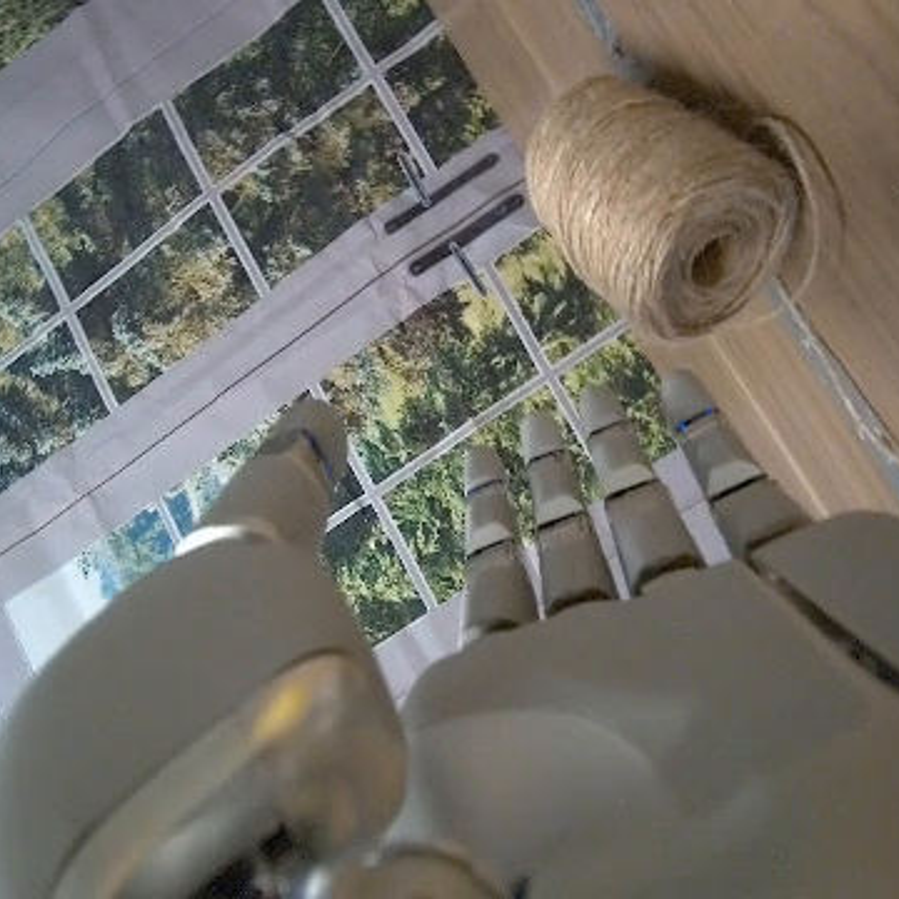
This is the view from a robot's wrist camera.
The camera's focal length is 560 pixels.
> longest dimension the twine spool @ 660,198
11.5 centimeters
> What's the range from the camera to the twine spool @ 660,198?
18.8 centimeters
